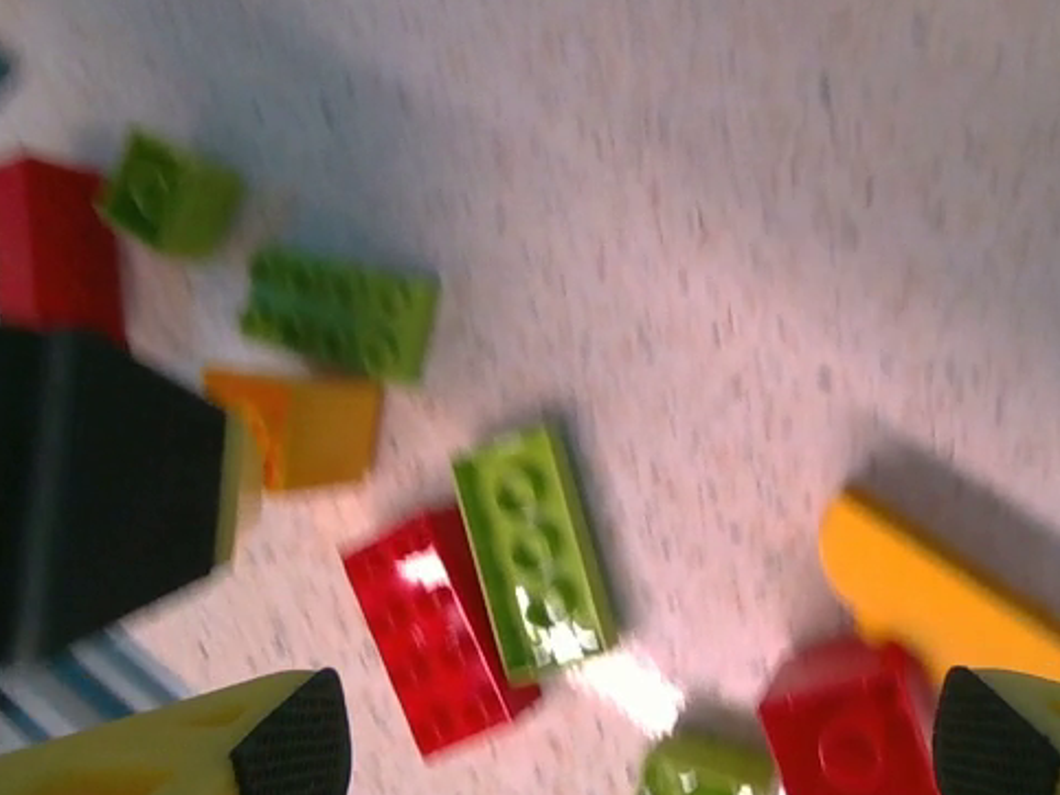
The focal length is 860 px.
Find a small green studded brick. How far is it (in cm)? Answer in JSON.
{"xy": [174, 198], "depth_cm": 26.6}
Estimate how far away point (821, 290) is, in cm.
22.1
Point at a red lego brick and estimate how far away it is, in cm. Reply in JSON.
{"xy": [848, 703], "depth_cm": 17.8}
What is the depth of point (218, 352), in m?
0.285
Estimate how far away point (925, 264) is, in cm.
21.3
